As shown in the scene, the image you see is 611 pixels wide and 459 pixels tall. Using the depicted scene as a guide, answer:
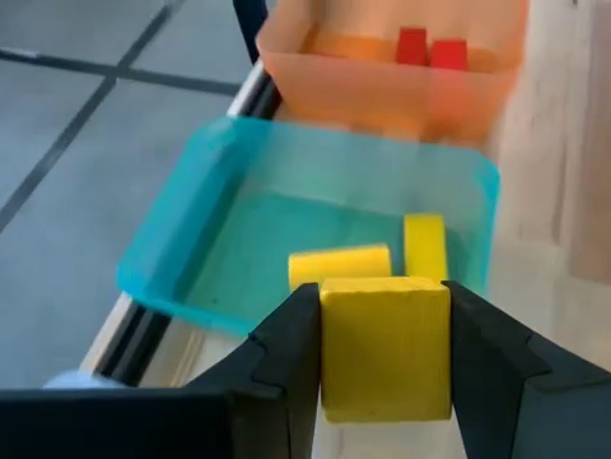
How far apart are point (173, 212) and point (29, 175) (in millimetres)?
1667

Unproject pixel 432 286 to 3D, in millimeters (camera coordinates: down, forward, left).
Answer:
(13, 91, -29)

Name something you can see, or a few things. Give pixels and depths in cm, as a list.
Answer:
- yellow block (385, 351): 8.9 cm

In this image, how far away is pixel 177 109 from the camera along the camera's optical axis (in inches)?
65.38

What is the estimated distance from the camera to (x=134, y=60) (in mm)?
1870

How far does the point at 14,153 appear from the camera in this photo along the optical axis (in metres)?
1.70

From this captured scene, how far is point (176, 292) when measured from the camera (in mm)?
271

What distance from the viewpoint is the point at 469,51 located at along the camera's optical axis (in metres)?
0.35

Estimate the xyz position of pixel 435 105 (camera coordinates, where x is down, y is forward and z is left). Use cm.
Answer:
(-8.7, 28.3, -9.2)

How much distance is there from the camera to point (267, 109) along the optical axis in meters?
0.34

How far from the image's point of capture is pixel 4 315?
1.33m

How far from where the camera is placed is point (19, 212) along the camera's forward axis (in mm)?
1532

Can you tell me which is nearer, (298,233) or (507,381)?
(507,381)

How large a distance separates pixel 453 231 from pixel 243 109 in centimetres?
19.1

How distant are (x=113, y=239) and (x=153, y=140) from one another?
41.5cm

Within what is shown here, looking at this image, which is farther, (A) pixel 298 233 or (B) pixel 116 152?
(B) pixel 116 152

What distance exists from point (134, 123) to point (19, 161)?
0.46m
